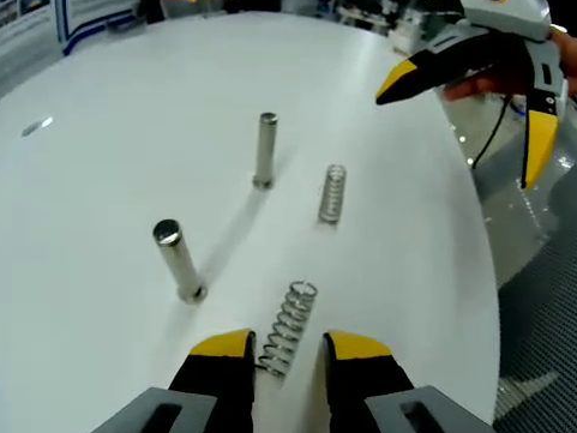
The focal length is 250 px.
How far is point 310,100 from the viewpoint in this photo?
1.013ft

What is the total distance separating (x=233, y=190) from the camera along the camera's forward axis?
18.6 cm

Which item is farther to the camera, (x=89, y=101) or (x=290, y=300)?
(x=89, y=101)

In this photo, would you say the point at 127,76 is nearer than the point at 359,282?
No

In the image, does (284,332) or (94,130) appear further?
(94,130)

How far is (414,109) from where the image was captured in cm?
36.2

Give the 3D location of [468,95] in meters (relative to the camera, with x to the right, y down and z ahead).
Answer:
(0.164, -0.109, 0.169)

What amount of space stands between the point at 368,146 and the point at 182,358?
249mm

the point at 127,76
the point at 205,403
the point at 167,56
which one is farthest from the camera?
the point at 167,56

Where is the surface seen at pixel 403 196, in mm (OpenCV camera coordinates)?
(103, -18, 210)

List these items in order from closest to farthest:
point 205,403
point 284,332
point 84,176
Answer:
point 205,403, point 284,332, point 84,176

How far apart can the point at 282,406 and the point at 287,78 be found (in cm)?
39.8

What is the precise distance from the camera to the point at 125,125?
22.8 centimetres

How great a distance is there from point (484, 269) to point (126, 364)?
265 mm

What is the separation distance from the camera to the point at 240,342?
0.313ft

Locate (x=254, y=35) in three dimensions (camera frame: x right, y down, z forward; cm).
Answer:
(-9.5, -51.9, 59.3)

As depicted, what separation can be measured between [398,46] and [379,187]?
0.925 m

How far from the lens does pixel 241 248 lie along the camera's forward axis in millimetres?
155

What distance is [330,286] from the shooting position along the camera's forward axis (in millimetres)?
147

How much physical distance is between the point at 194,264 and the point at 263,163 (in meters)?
0.082

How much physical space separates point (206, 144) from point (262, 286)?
14.4 cm

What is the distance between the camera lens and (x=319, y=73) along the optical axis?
0.396 meters

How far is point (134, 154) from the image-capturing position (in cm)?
19.9
